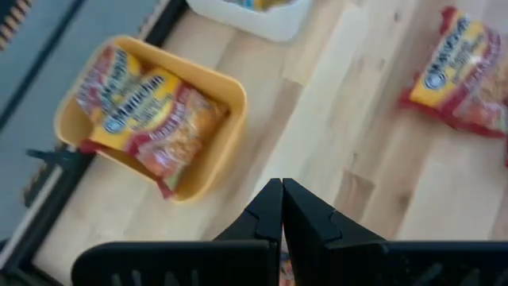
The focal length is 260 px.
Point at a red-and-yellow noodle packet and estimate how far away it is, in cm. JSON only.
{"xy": [459, 90], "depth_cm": 29.5}
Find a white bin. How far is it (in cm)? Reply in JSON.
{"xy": [274, 24], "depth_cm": 33.7}
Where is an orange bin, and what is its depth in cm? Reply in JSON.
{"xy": [219, 86], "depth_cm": 30.4}
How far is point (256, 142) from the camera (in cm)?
34.3
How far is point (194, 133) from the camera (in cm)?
30.6
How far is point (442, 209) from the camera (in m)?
0.298
